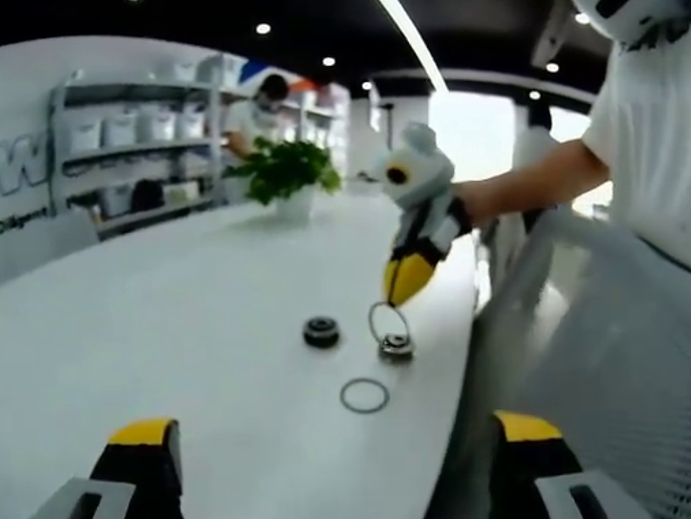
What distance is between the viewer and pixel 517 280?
0.33 meters

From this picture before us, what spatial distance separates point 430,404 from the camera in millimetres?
231

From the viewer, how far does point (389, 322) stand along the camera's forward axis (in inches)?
14.67

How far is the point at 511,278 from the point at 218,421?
38.3cm

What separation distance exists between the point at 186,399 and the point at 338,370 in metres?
0.15

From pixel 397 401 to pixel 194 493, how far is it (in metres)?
0.19

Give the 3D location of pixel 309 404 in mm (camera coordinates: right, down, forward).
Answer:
(-30, 126, 231)

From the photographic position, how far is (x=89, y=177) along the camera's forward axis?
1728mm

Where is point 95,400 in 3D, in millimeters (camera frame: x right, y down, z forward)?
(-254, 137, 187)

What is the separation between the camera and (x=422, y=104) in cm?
480.0

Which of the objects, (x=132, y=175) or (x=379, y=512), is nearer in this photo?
(x=379, y=512)

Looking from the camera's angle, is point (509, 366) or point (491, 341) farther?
point (491, 341)

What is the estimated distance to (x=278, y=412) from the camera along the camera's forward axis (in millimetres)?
219

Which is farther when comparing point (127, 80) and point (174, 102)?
point (174, 102)

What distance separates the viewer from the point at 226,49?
8.480 ft

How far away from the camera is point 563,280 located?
236 mm

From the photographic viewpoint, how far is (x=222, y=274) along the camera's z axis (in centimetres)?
52.0

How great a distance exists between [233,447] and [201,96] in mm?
2979

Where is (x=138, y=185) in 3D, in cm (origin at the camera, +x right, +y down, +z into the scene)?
(-161.1, -62.9, 183.2)

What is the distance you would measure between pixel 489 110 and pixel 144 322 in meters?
5.64

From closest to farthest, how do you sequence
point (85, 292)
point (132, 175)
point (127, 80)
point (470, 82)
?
point (85, 292), point (127, 80), point (132, 175), point (470, 82)

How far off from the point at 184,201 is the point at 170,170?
57.5cm

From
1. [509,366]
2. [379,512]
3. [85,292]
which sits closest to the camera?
[379,512]
